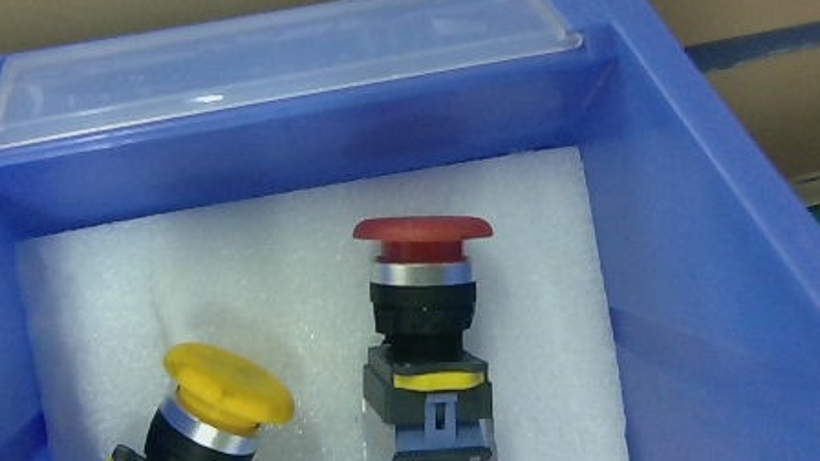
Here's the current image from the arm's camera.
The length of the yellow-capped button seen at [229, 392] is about 4 cm.
